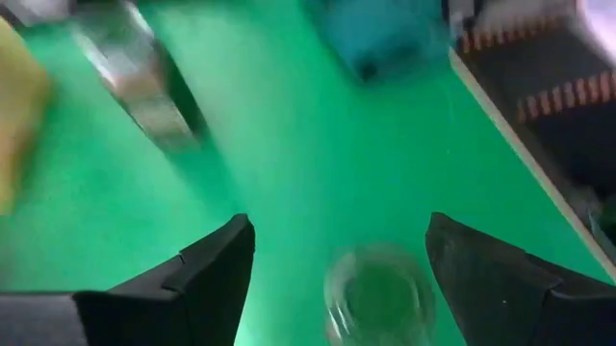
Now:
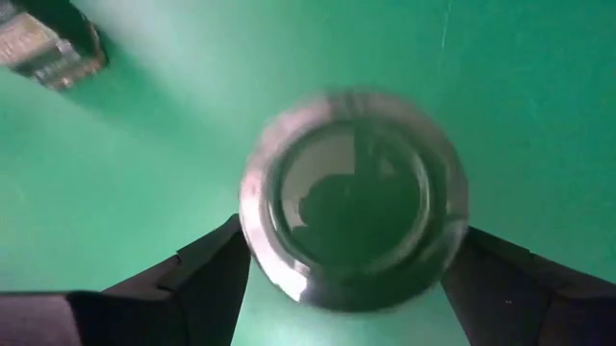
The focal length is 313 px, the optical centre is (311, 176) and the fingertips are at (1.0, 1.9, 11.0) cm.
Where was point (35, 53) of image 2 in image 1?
[167, 130]
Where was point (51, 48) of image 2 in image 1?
[179, 130]
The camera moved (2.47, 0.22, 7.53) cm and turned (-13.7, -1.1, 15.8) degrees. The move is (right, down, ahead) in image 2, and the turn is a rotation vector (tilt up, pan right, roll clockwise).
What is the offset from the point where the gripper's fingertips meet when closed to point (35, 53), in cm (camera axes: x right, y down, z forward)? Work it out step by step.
Match in image 1: (167, 130)
Lens distortion: small
Without the rotation = (167, 130) rotated by (13.7, 1.1, -15.8) degrees = (149, 94)
Disparity in x = 149 - 35 = 114 px
Pixels from centre = 149 - 311 = -162 px
Depth = (focal length * move right - pixels from centre * move ahead) / disparity = (313 * 2.47 - (-162) * 7.53) / 114 = (773.11 - (-1219.86)) / 114 = 1992.97 / 114 = 17.5 cm
Right of the camera ≈ -15.6 cm
Down from the camera ≈ -7.0 cm
From the fingertips = (right, down, depth) - fingertips = (-15.6, -7.0, 17.5) - (1.0, 1.9, 11.0) = (-16.6, -8.9, 6.5) cm
Would the fingertips close on that exact spot? no
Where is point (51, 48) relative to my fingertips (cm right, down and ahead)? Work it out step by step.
Match in image 1: (179, 130)
Lens distortion: small
Without the rotation = (179, 130) rotated by (13.7, 1.1, -15.8) degrees = (161, 91)
Disparity in x = 161 - 51 = 110 px
Pixels from centre = 161 - 311 = -150 px
Depth = (focal length * move right - pixels from centre * move ahead) / disparity = (313 * 2.47 - (-150) * 7.53) / 110 = (773.11 - (-1129.5)) / 110 = 1902.61 / 110 = 17.3 cm
Right of the camera ≈ -14.5 cm
Down from the camera ≈ -7.2 cm
From the fingertips = (right, down, depth) - fingertips = (-14.5, -7.2, 17.3) - (1.0, 1.9, 11.0) = (-15.5, -9.1, 6.3) cm
Would the fingertips close on that exact spot? no
